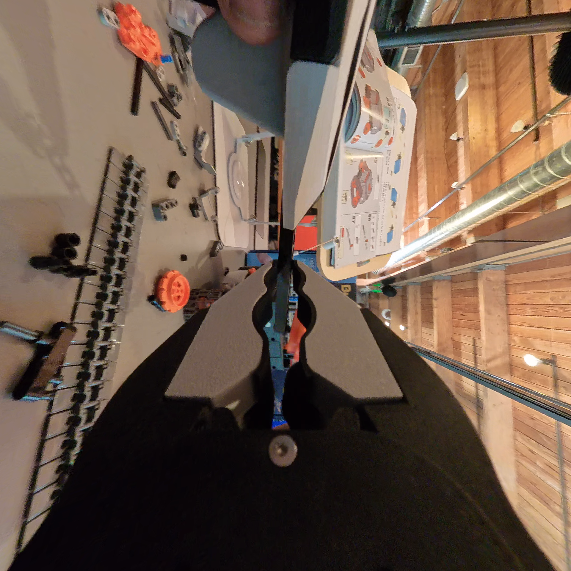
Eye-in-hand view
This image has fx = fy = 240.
(1) what is distance of point (x=201, y=184) to the camera
Round it.
Solution: 30 cm.
(2) Is point (x=256, y=177) in excess of 100 cm from the lens?
Solution: No.
(3) Is point (x=205, y=281) less than 20 cm away from where the picture was taken?
Solution: No.
(4) please estimate depth for point (x=82, y=44)
Round it.
Solution: 14 cm.
(5) Could you estimate how far point (x=387, y=400) is from the camera? Round it.
Solution: 6 cm.
(6) Camera distance of point (x=25, y=316)? Round it.
Solution: 12 cm.
(7) Give me the range from the camera to point (x=100, y=305). Round it.
Solution: 15 cm.
